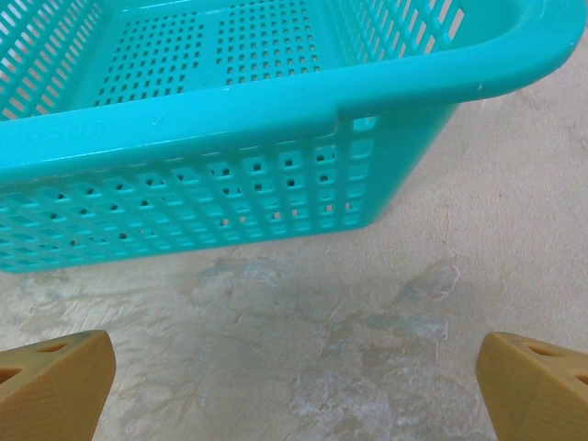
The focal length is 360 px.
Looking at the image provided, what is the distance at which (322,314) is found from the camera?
155 mm

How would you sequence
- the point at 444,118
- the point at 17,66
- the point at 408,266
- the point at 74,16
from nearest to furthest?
the point at 444,118 → the point at 408,266 → the point at 17,66 → the point at 74,16

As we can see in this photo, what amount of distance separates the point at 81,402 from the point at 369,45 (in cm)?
20.9

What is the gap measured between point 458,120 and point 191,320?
0.185m

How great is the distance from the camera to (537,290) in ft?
0.493

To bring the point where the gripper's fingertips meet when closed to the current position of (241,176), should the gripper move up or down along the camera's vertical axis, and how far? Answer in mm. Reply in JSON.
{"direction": "up", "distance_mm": 47}

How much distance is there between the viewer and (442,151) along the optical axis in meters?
0.202

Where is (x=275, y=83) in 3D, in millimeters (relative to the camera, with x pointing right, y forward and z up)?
(-3, 75, 28)

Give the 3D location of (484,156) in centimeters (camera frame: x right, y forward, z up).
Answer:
(10.5, 19.6, 3.4)

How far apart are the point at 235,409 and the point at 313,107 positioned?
0.118 meters

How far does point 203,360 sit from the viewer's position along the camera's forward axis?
0.149 metres

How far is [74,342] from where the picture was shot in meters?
0.084

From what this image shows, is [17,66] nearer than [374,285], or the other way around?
[374,285]

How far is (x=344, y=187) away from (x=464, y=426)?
94mm

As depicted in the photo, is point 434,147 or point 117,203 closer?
point 117,203

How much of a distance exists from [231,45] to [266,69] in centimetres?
4.9

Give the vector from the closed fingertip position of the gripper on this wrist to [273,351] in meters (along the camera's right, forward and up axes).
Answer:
(-0.008, 0.055, -0.021)

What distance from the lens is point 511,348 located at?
0.266ft

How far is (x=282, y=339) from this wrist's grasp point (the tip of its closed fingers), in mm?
60

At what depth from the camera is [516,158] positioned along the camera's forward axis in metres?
0.193

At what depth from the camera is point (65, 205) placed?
0.384 ft

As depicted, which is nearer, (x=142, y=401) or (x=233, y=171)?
(x=233, y=171)

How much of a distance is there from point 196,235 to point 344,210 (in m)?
0.064

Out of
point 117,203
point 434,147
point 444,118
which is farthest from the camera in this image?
point 434,147

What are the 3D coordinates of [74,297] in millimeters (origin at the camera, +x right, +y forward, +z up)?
(-105, 174, -38)

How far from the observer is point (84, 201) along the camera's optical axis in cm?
11.7

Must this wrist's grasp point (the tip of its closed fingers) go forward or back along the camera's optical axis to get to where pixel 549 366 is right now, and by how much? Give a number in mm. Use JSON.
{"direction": "back", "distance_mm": 21}
